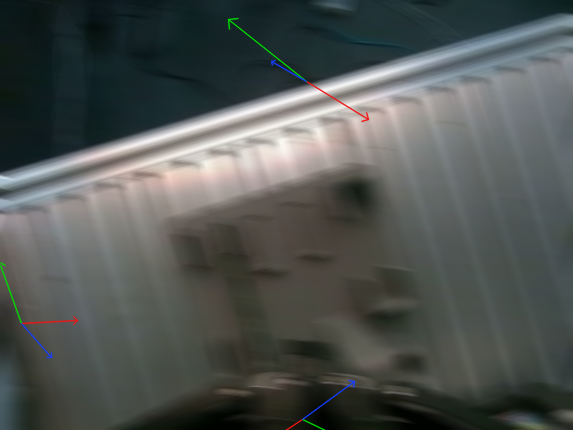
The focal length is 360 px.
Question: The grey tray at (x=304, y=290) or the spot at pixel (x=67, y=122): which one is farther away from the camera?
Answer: The spot at pixel (x=67, y=122) is deeper.

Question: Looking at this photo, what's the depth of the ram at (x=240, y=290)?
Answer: The camera is 329 millimeters from the ram at (x=240, y=290).

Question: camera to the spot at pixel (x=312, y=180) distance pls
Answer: About 357 millimeters.

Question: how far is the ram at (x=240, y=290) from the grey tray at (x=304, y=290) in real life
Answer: 66 millimeters or so.

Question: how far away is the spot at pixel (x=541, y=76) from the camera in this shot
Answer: Looks like 376 millimeters.

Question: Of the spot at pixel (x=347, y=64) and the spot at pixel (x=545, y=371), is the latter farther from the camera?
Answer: no

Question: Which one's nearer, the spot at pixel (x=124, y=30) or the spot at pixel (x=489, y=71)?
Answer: The spot at pixel (x=489, y=71).

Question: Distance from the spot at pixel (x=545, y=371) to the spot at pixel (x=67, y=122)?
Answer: About 1379 millimeters, straight-line.

